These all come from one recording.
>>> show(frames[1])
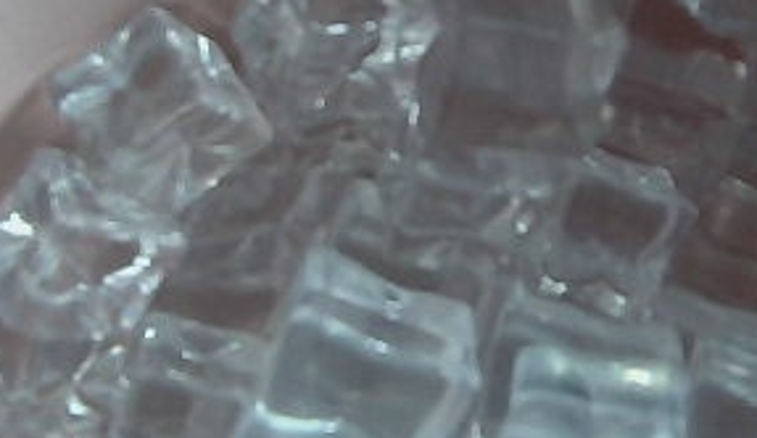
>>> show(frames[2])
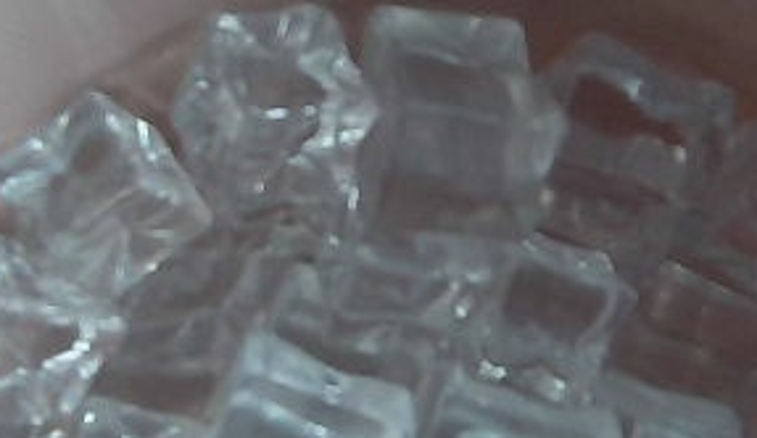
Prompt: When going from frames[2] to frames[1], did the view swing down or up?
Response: down

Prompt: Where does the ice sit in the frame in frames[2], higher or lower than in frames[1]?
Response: lower

